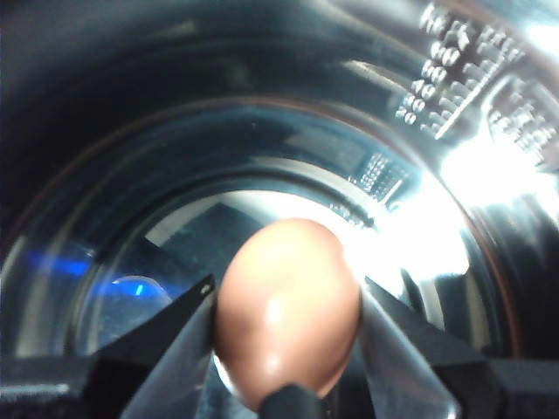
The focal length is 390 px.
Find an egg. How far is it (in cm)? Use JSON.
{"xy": [288, 309], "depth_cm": 10.0}
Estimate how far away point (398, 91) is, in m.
0.136
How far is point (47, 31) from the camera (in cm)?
10.8
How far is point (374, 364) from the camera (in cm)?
11.3
